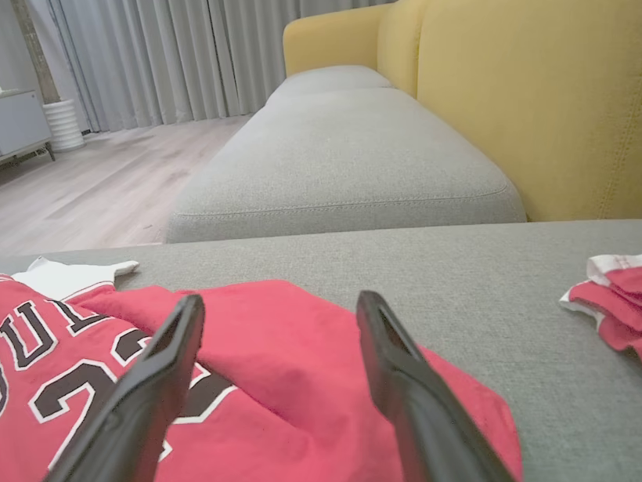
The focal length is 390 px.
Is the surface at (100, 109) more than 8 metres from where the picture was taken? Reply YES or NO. NO
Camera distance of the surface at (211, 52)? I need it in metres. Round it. 3.3
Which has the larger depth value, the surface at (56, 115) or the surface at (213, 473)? surface at (56, 115)
